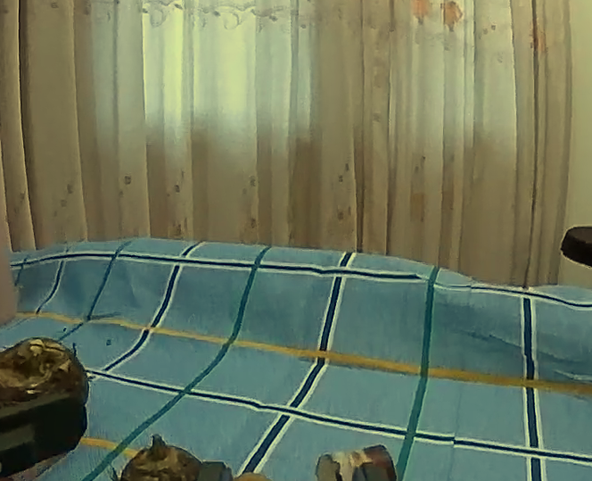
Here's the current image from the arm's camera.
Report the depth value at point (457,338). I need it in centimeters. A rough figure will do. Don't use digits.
thirty-eight centimetres

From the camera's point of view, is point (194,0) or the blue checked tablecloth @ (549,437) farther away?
point (194,0)

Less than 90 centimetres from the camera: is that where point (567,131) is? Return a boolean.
false

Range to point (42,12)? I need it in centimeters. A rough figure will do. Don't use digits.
one hundred one centimetres

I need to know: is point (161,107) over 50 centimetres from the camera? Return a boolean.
true

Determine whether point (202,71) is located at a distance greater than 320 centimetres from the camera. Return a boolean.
false

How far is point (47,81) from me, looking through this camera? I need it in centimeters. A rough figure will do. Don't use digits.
one hundred four centimetres

